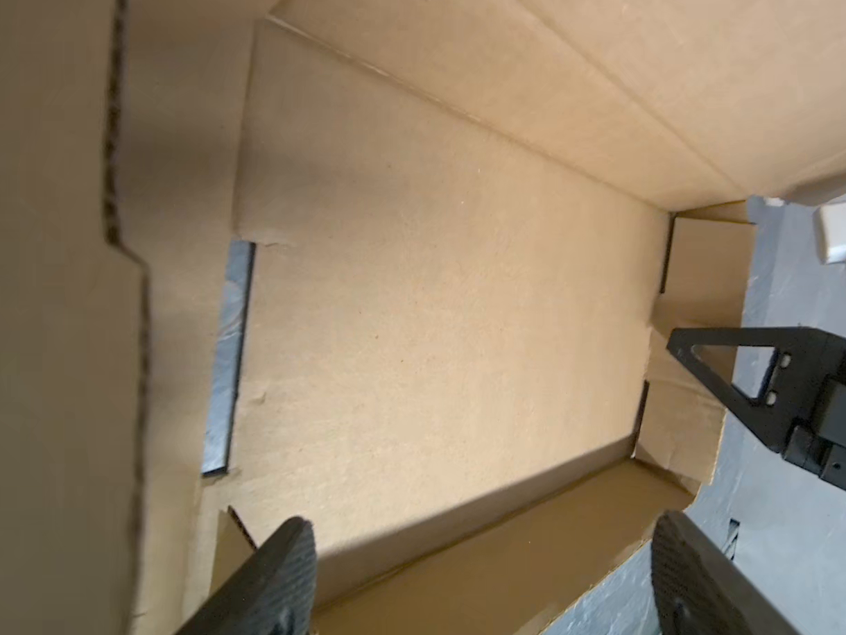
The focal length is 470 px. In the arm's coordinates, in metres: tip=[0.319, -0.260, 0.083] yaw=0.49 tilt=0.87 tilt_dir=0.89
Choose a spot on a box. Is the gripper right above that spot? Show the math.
Box: pixel (437, 87)
Where the gripper would land: (315, 440)
Offset right in the image ≈ 0.038 m
Offset up in the image ≈ 0.097 m
Image right, in the arm's axes = (cos(yaw), sin(yaw)) = (cos(0.49), sin(0.49)) = (0.882, 0.471)
Image up, in the arm's axes = (-sin(yaw), cos(yaw)) = (-0.471, 0.882)
Move = offset right × image right + offset up × image up = 0.038 × (0.882, 0.471) + 0.097 × (-0.471, 0.882) = (-0.012, 0.103) m
Target = tip + move = (0.319, -0.260) + (-0.012, 0.103) = (0.307, -0.157) m
Length of the move = √((-0.012)² + 0.103²) = 0.104 m
Lined up (within 0.02 m)? 0.104 ≥ 0.02, so no
